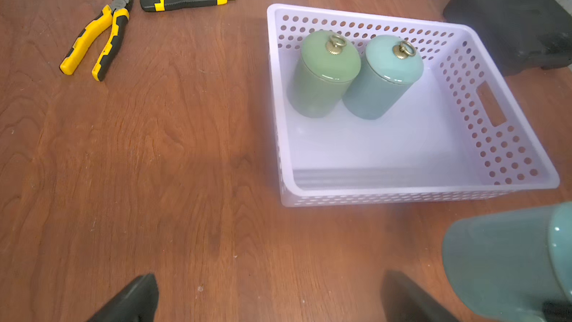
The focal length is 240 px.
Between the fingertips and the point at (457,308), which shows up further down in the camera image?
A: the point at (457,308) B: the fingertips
A

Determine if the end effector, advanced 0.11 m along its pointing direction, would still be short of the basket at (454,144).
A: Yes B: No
A

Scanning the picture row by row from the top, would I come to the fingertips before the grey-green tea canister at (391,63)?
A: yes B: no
B

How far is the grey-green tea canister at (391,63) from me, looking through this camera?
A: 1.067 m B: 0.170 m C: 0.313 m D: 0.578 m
C

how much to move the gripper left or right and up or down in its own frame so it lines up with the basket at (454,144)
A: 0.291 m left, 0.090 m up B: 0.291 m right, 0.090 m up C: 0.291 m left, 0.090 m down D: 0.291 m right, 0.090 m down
D

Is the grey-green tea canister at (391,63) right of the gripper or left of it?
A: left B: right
B

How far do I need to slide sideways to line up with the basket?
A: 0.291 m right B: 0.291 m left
A

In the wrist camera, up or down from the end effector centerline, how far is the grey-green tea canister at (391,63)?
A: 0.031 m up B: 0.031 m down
A

